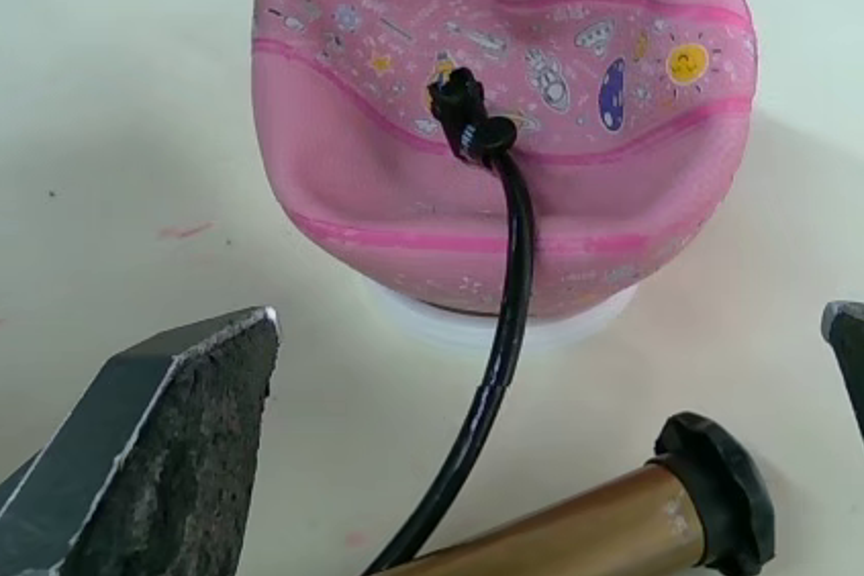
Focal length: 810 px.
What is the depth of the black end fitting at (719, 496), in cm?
20.8
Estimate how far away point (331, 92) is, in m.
0.288
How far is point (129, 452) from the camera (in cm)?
6.4
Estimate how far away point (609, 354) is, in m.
0.284
